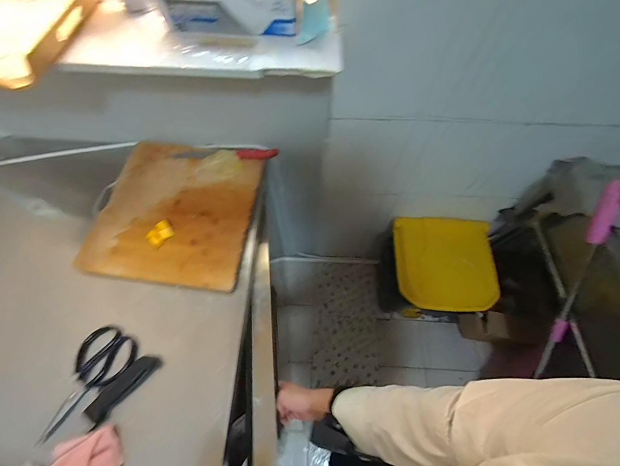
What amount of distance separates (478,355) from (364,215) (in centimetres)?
79.7

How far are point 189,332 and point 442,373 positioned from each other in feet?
3.633

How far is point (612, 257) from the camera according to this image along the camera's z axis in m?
0.657

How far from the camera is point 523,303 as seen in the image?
1121mm

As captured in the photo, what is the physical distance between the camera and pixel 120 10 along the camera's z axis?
0.491 m

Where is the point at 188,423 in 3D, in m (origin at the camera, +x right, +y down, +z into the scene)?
(-0.222, 0.345, 0.493)

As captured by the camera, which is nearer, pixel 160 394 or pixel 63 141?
pixel 160 394

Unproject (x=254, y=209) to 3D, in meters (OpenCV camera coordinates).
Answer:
(-0.128, -0.053, 0.624)

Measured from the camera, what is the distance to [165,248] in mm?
584

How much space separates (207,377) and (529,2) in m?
0.850

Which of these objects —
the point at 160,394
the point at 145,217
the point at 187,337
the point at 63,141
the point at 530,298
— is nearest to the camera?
the point at 160,394

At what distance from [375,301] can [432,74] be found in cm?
99.4

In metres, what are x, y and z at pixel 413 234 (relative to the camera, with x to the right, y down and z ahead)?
(0.366, 0.004, 0.962)

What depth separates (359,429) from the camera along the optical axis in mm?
405

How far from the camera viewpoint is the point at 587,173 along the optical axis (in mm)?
724

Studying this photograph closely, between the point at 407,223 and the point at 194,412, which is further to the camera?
the point at 407,223

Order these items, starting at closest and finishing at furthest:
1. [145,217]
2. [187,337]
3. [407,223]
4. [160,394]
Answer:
[160,394]
[187,337]
[145,217]
[407,223]

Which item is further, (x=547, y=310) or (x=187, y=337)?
(x=547, y=310)

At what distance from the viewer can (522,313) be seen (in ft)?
3.456

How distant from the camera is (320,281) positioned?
1327 mm

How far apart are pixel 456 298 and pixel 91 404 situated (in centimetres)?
97.1

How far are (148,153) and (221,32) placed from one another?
0.360 meters

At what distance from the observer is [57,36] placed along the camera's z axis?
41.0cm
